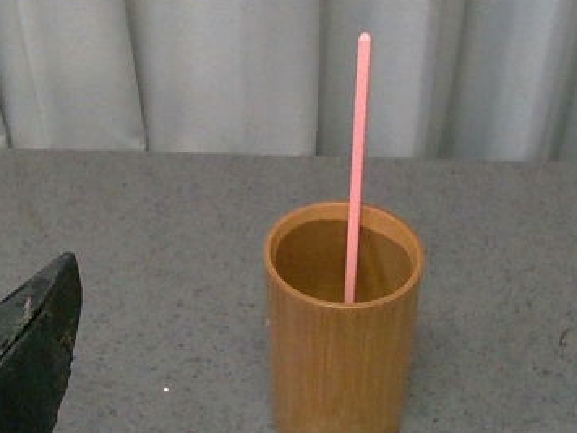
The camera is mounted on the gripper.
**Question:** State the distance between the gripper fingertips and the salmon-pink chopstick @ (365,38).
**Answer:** The gap is 27.1 cm.

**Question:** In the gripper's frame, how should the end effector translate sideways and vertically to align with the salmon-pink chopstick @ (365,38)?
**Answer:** It's 3.8 cm to the right and 6.7 cm down.

